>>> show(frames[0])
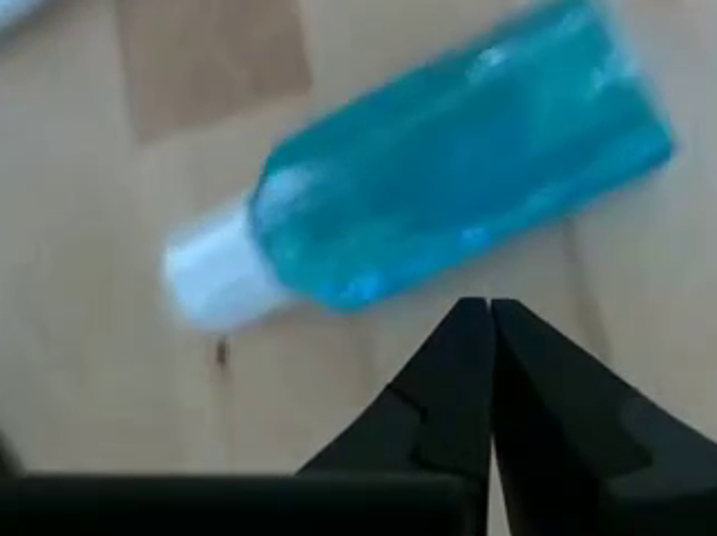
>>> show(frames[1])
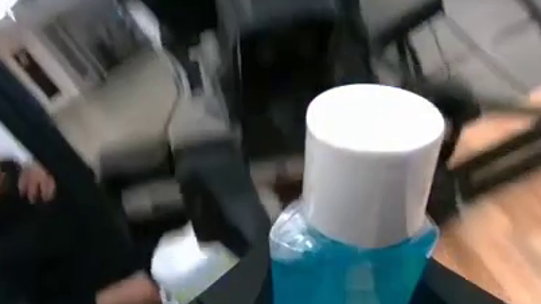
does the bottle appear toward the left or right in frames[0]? Right.
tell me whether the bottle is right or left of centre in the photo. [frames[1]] Right.
